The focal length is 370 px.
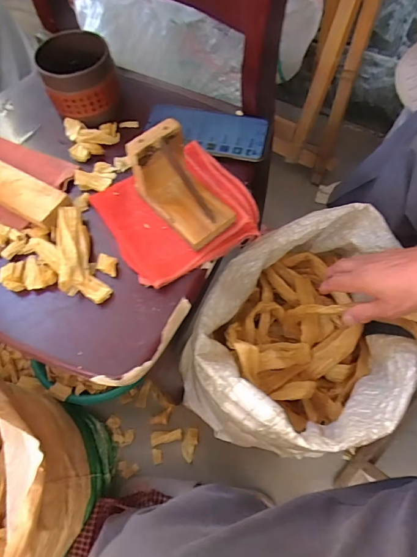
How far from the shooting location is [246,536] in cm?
28.5

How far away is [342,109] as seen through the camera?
0.886 m

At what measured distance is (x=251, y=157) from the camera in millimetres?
460

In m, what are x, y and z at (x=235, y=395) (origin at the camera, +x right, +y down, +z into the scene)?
(0.029, 0.129, 0.406)

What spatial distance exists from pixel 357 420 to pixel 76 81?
20.46 inches

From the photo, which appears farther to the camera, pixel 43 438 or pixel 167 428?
pixel 167 428

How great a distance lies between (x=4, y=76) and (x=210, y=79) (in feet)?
1.346

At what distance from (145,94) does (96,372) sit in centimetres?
39.0

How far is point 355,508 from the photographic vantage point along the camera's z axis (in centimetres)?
35.9

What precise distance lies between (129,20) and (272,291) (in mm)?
486

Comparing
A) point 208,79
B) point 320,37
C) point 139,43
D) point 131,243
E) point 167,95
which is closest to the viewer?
point 131,243

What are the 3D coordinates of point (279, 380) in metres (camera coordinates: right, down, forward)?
(0.103, 0.147, 0.534)

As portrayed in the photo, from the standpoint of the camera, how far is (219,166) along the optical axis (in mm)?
454

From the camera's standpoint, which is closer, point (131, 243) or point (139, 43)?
point (131, 243)

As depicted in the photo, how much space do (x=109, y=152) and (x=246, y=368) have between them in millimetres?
327

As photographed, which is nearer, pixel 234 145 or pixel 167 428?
pixel 234 145

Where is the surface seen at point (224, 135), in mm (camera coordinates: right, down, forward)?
(20, -183, 473)

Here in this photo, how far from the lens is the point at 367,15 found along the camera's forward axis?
72.1 cm

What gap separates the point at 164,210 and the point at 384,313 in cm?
27.4

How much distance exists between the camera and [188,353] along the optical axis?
0.717 metres

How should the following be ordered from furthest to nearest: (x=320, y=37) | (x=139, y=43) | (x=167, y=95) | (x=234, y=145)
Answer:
(x=320, y=37) > (x=139, y=43) > (x=167, y=95) > (x=234, y=145)

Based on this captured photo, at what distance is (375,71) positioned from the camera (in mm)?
910

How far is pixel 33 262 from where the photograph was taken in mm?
401
